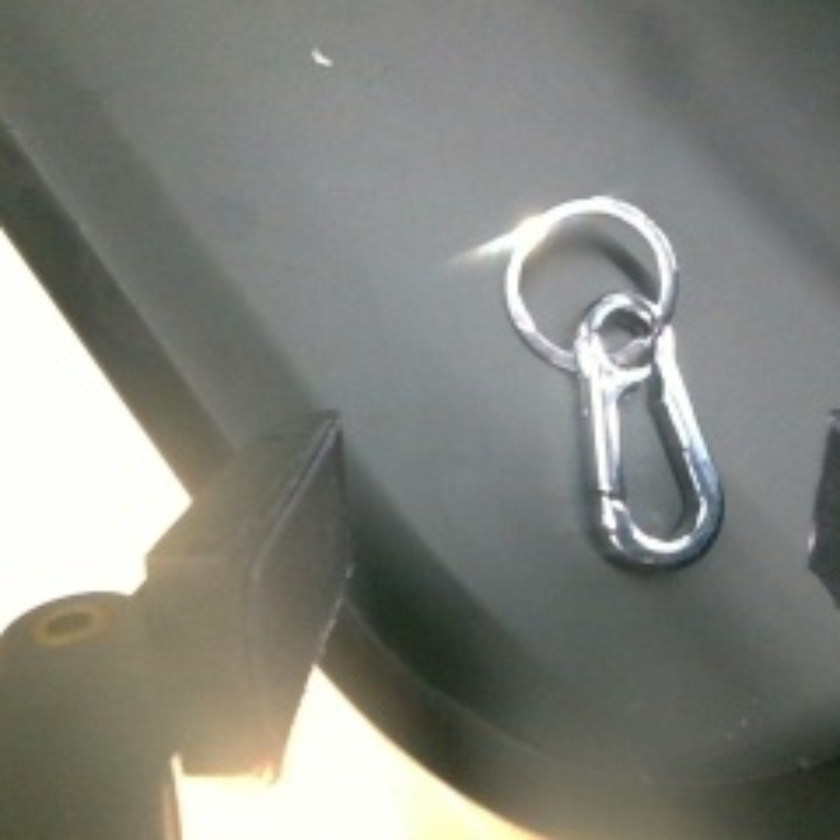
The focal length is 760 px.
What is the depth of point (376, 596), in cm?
13.7
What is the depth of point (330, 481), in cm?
9.3
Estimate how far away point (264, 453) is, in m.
0.089
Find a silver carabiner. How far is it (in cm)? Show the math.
Position in the image: (610, 376)
Opposite edges: (623, 291), (669, 563)
Size in pixels = sqrt((669 - 623)^2 + (563 - 291)^2) = 276 px
True size ≈ 5.0 cm
Distance = focal length * true size / size in pixels = 760 * 5.0 / 276 = 13.8 cm
